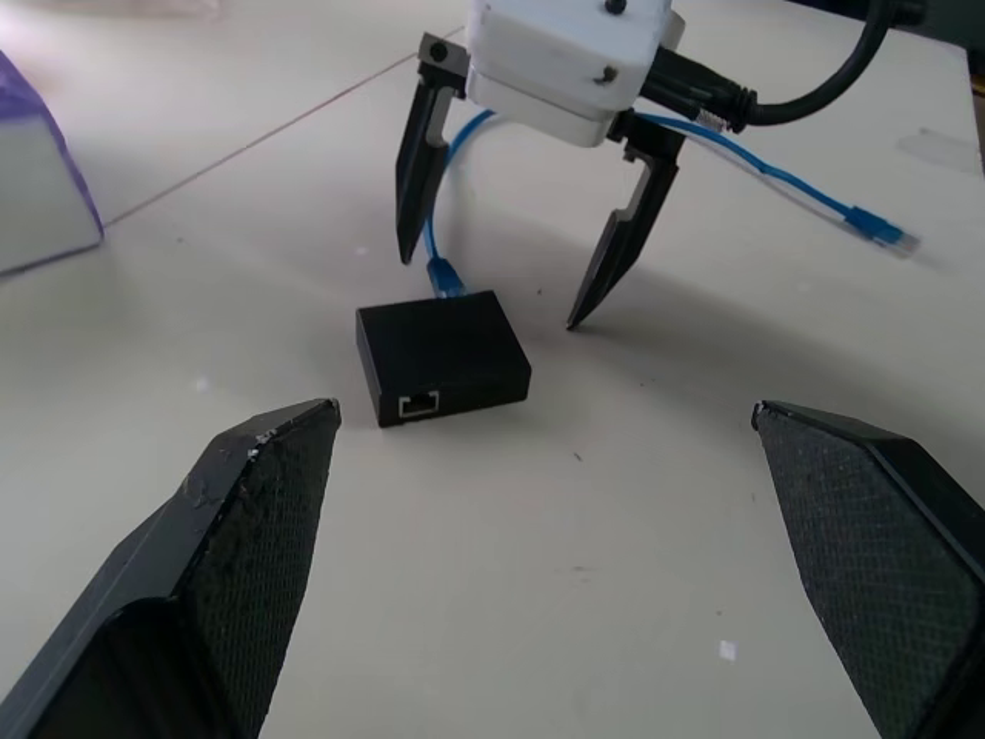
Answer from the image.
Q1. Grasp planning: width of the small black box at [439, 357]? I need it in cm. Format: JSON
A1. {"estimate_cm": 5.4}

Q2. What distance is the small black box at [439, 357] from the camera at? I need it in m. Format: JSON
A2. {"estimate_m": 0.207}

